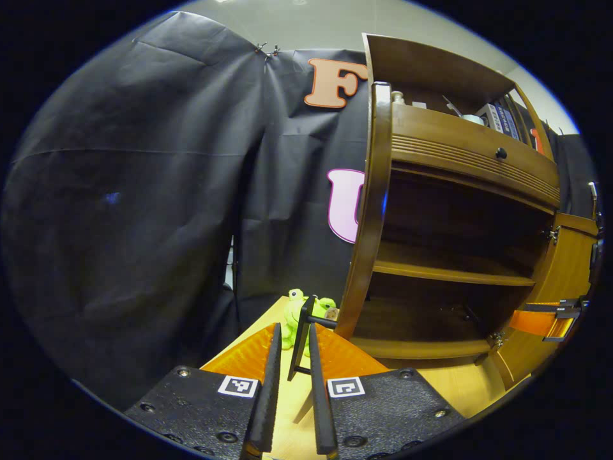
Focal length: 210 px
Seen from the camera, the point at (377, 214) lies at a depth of 0.21 m.
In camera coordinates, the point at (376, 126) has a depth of 0.19 m.
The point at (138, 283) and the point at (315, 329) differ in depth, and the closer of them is the point at (315, 329).
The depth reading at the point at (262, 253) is 0.69 m.
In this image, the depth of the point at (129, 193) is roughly 0.32 m.
